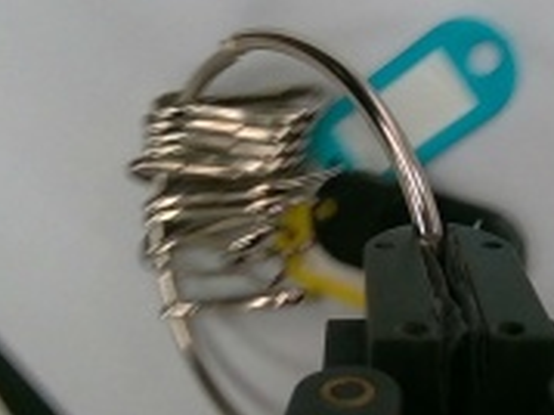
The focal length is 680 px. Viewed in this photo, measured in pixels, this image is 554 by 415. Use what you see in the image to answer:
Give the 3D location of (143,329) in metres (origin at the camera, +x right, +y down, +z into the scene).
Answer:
(-0.034, 0.033, 0.184)

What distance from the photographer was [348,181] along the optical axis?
14.9 centimetres

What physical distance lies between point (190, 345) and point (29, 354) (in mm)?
53

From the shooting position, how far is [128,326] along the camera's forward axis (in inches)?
7.31

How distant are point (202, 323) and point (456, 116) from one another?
0.083m

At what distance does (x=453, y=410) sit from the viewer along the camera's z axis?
8.5 centimetres

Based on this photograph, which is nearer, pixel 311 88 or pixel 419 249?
pixel 419 249

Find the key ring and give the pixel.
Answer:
(301, 221)

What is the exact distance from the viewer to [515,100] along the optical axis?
0.445 feet

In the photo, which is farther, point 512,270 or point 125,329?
point 125,329

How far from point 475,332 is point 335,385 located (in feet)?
0.066

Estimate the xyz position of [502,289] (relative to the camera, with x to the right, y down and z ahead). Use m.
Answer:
(0.031, 0.011, 0.087)

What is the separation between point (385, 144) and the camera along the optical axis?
0.142 m

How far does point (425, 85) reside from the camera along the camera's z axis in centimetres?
14.1

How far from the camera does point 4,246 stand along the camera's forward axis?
19.7 cm

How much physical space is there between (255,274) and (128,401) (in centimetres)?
5.9

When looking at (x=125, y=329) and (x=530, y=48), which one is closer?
(x=530, y=48)

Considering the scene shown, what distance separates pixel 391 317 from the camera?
0.275 feet
